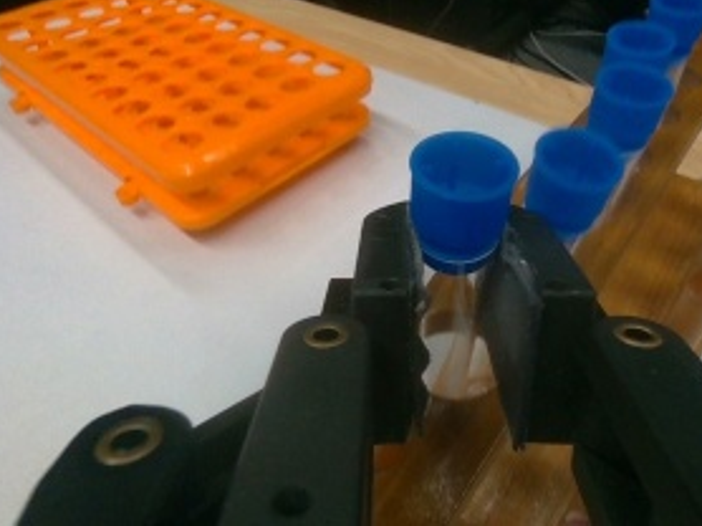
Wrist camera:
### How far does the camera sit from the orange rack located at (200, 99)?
27.2 cm

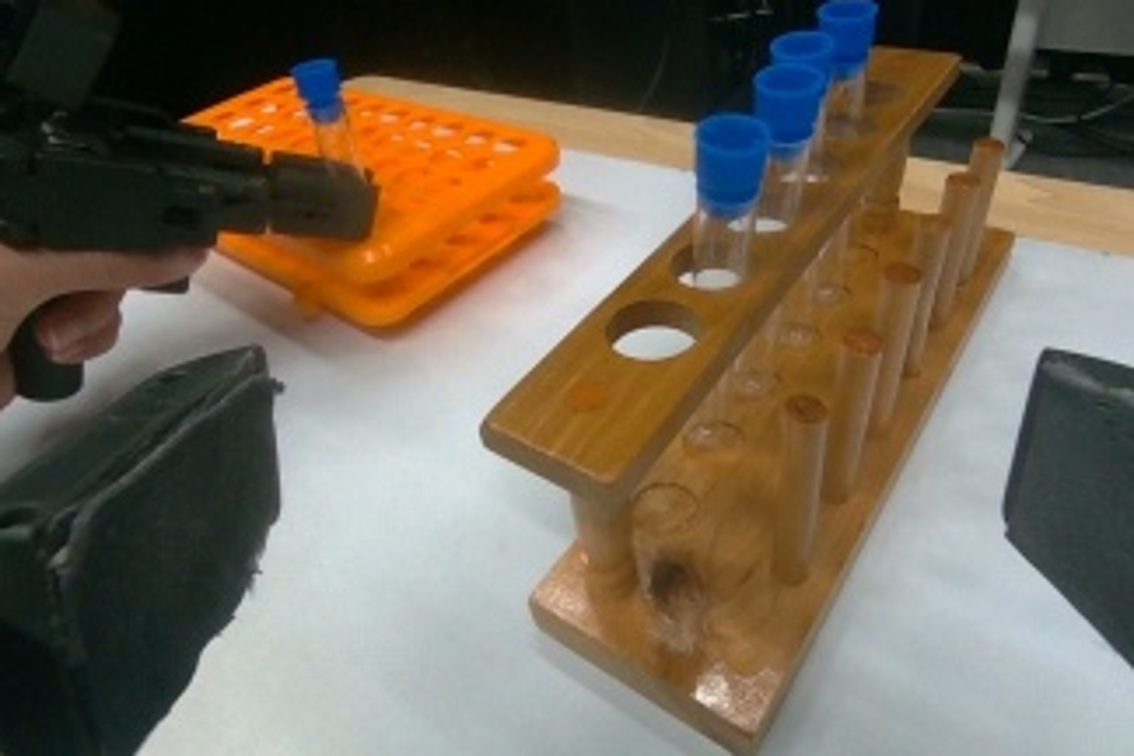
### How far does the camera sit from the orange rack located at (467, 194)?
33.2 cm

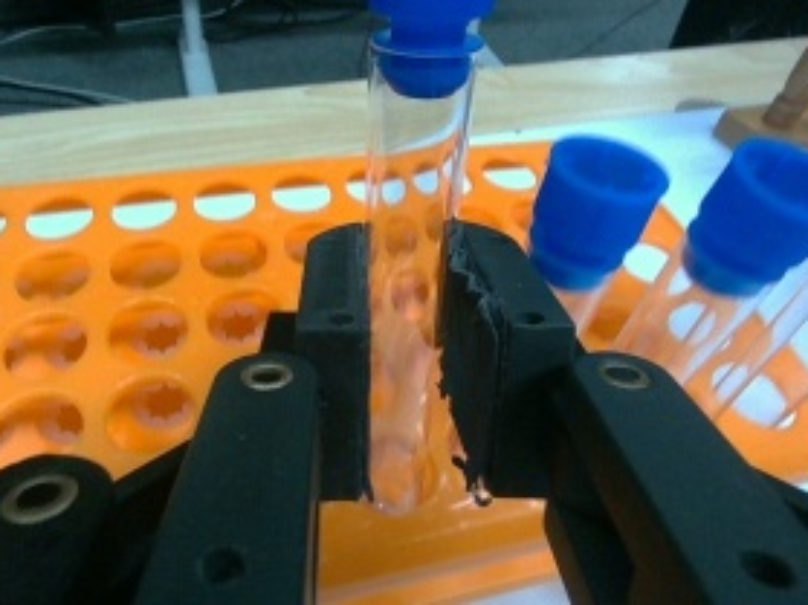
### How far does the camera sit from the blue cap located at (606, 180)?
8.7 cm

